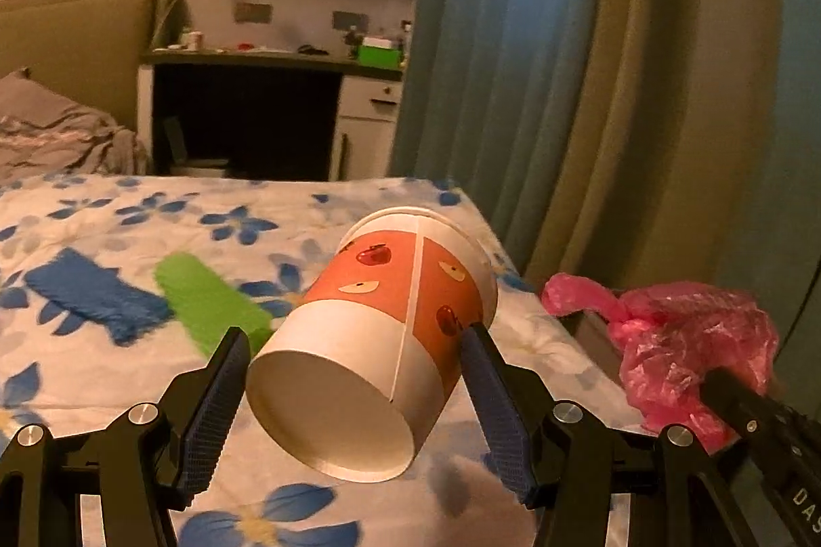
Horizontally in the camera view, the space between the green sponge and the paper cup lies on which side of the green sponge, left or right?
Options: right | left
right

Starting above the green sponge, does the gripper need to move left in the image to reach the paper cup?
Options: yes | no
no

